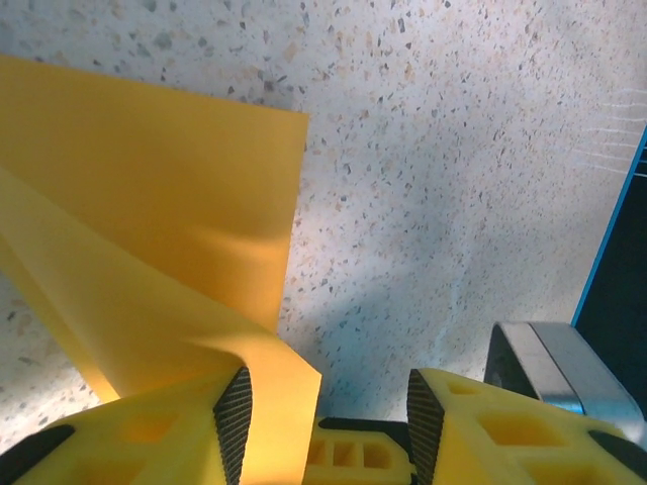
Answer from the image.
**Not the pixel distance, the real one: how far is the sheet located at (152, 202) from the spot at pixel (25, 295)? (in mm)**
32 mm

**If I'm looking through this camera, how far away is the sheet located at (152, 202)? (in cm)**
8.8 cm

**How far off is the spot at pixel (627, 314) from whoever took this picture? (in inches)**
22.0 in

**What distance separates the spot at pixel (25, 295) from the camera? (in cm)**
8.1 cm

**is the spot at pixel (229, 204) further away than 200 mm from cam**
no

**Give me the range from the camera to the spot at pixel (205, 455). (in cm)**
6.3 cm

